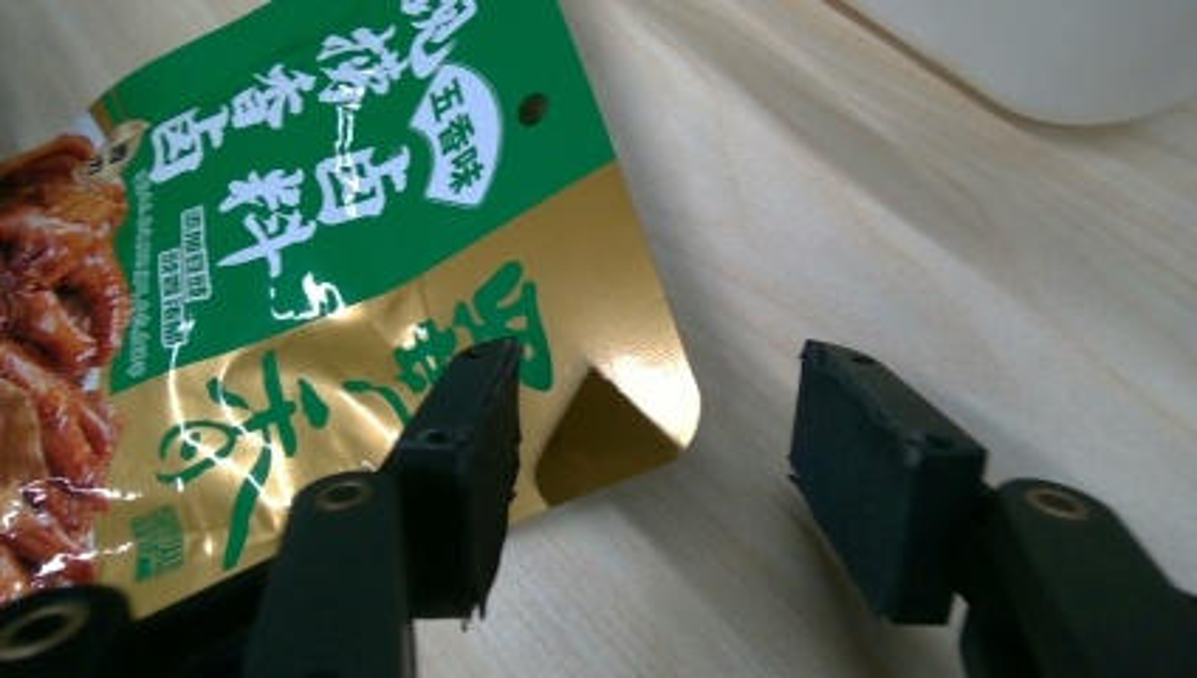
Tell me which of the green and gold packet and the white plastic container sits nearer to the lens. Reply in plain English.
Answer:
the white plastic container
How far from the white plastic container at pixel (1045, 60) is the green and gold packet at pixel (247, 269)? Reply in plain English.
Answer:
Best guess: 17.5 centimeters.
